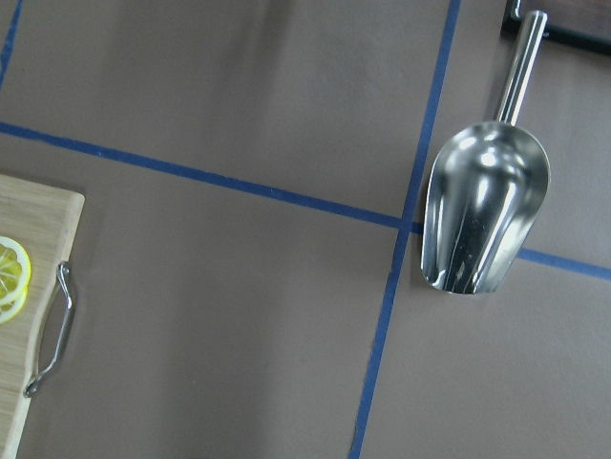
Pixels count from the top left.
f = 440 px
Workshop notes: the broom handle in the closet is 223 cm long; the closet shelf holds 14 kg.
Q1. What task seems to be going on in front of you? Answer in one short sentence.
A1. No action is clearly under way, but I may be about to pick up one of the things on the surface.

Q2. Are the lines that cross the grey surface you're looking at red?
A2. No, they're blue.

Q3. The metal scoop located at (x=485, y=206) is how far from the camera, in cm? No need to be exact. Leave out the unit.
A3. 37

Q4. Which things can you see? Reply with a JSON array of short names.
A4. ["metal scoop", "wooden board with a metal handle", "yellow citrus slice design", "grey surface with blue lines", "dark object at the top right edge"]

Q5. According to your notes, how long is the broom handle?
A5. 223 cm

